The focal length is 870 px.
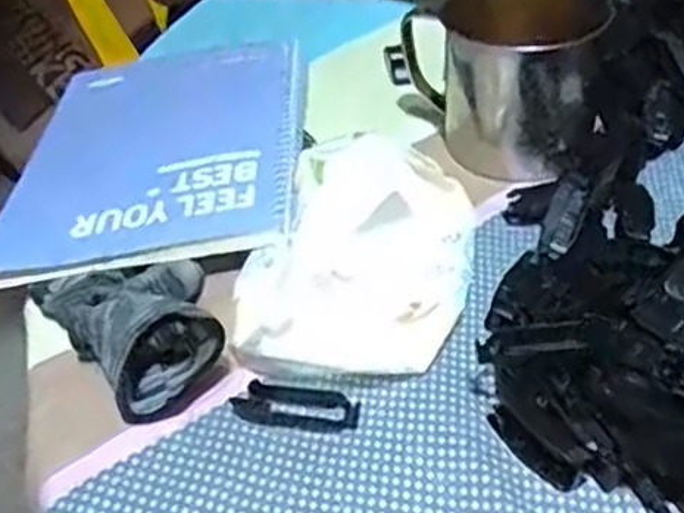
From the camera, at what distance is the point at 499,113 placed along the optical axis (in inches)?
20.24

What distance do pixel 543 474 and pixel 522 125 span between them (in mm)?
227

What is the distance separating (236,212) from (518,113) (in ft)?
0.568

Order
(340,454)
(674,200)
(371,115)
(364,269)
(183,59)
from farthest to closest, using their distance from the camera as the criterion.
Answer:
(371,115) > (183,59) > (674,200) > (364,269) > (340,454)

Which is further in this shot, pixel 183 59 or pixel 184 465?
pixel 183 59

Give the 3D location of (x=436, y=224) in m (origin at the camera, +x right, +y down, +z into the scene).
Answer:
(0.049, -0.017, 0.452)

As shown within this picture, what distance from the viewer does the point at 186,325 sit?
397mm

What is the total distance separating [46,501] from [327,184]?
20.5 centimetres

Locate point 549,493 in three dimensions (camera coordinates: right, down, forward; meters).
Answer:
(0.083, 0.095, 0.347)

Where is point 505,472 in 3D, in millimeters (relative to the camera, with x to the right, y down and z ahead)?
(67, 89, 357)

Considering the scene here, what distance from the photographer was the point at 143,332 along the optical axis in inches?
15.16

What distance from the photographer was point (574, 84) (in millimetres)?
496

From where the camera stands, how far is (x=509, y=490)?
0.350m

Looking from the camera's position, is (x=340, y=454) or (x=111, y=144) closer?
(x=340, y=454)

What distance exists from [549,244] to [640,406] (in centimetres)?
10.8

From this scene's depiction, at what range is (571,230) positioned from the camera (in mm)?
429

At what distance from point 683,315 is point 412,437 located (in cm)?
12.3

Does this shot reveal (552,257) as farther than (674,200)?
No

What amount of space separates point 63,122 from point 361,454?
379 millimetres

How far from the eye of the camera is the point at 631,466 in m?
0.334

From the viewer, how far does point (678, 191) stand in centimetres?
48.9

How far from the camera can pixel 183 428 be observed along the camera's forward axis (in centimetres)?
38.9

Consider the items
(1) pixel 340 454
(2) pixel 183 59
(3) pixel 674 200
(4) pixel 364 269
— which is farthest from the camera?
(2) pixel 183 59
